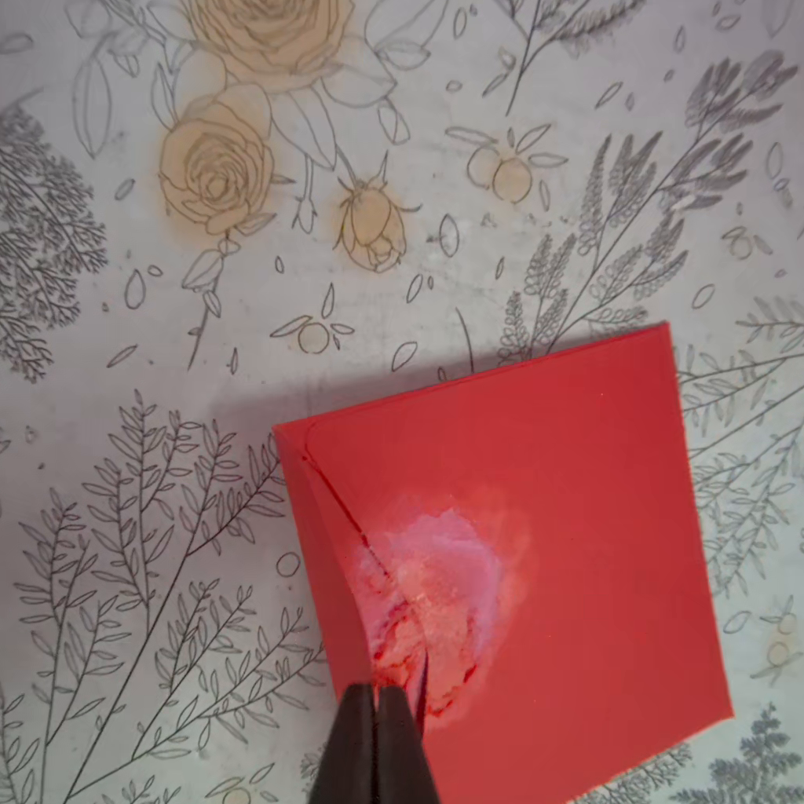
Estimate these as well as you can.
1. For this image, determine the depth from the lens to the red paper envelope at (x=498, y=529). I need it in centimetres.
12.3
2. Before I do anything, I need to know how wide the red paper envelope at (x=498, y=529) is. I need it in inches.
3.9
